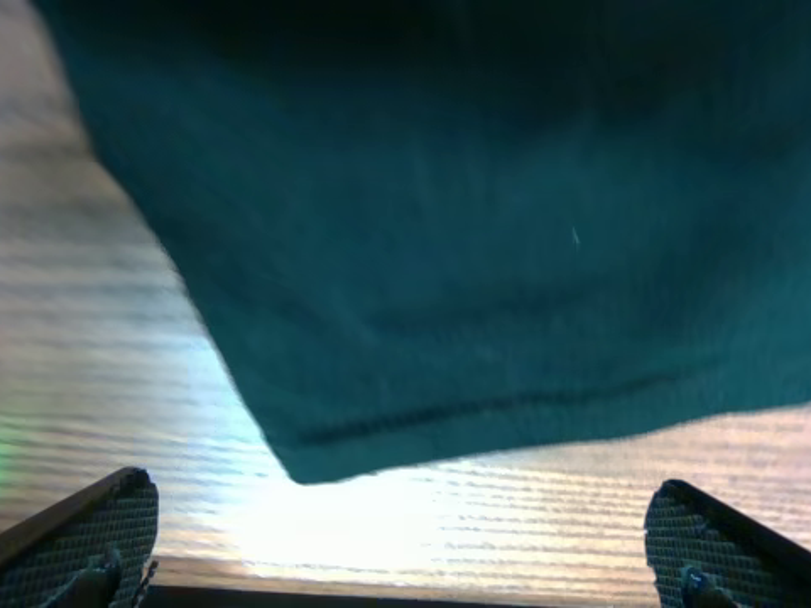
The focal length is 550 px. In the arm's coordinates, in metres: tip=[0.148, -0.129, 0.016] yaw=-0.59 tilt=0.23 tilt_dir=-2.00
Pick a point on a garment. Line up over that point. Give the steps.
Garment: pixel (548, 220)
Where the gripper would land: (398, 374)
Gap right in the picture: about 0.026 m
Gap up in the picture: about 0.038 m
Picture right, in the arm's axes = (cos(yaw), sin(yaw)) = (cos(-0.59), sin(-0.59)) = (0.831, -0.556)
Picture up, in the arm's axes = (-sin(yaw), cos(yaw)) = (0.556, 0.831)
Move = gap right * picture right + gap up * picture up = 0.026 * (0.831, -0.556) + 0.038 * (0.556, 0.831) = (0.043, 0.017) m
Goal = tip + move = (0.148, -0.129) + (0.043, 0.017) = (0.191, -0.112) m
Distance to move = sqrt(0.043^2 + 0.017^2) = 0.046 m
Already lined up (within 0.02 m)? 0.046 >= 0.02, so no
